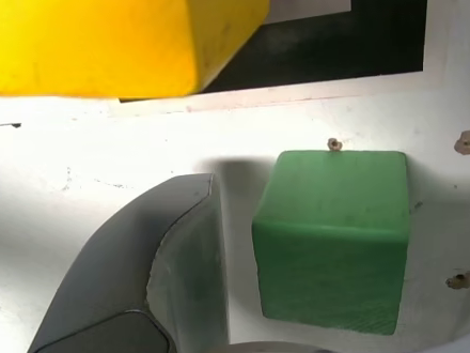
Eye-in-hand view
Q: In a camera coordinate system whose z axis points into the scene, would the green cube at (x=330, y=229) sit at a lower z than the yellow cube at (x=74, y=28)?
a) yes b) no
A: b)
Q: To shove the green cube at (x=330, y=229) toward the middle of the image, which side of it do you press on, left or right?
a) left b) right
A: b)
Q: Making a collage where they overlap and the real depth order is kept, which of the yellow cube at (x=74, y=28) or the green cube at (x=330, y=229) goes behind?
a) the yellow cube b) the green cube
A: b)
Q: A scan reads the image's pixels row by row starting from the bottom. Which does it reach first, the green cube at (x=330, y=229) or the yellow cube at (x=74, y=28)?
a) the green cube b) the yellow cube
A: a)
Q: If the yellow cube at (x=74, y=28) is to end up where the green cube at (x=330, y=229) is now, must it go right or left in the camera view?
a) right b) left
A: a)
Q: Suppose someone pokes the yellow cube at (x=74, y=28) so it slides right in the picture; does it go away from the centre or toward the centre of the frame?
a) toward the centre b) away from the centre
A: a)
